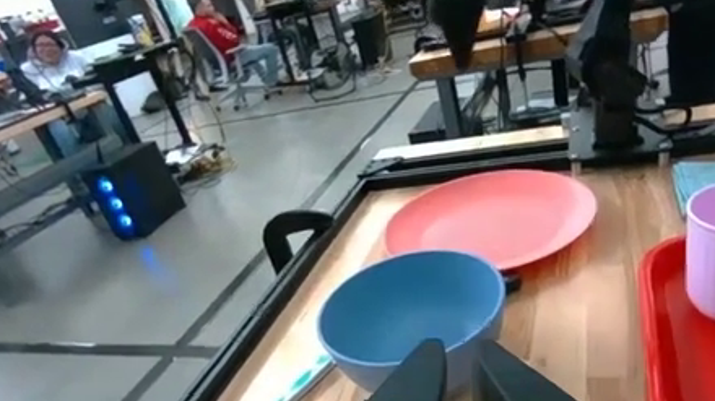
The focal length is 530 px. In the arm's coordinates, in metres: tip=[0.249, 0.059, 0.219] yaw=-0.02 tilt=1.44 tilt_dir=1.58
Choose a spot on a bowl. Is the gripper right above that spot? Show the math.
Bowl: at (421, 296)
Where the gripper would land: below the image
Error right in the image: about -0.047 m
Error up in the image: about 0.331 m
Image right, in the arm's axes = (cos(yaw), sin(yaw)) = (cos(-0.02), sin(-0.02)) = (1.000, -0.020)
Image up, in the arm's axes = (-sin(yaw), cos(yaw)) = (0.020, 1.000)
Move = error right * image right + error up * image up = -0.047 * (1.000, -0.020) + 0.331 * (0.020, 1.000) = (-0.040, 0.332) m
Goal = tip + move = (0.249, 0.059) + (-0.040, 0.332) = (0.209, 0.391) m
Distance to move = sqrt((-0.040)^2 + 0.332^2) = 0.334 m
Lined up (within 0.02 m)? 0.334 >= 0.02, so no
